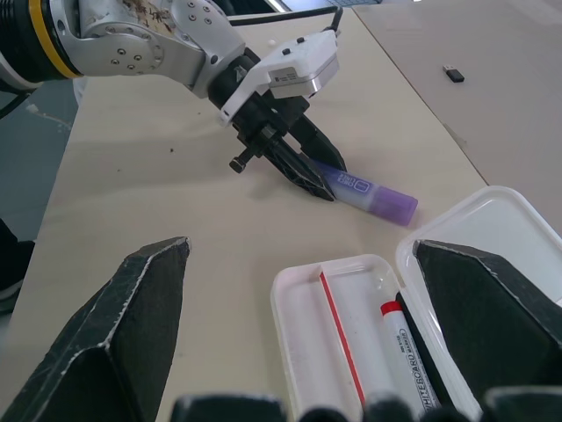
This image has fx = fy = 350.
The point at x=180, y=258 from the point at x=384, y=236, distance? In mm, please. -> 223
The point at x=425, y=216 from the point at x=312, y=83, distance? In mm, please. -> 153
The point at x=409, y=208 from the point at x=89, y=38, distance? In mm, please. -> 274
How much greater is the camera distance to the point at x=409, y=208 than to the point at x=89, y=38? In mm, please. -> 54
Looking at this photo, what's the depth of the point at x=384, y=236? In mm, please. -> 285
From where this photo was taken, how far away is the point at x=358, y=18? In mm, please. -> 553
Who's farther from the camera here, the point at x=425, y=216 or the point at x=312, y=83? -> point at x=425, y=216
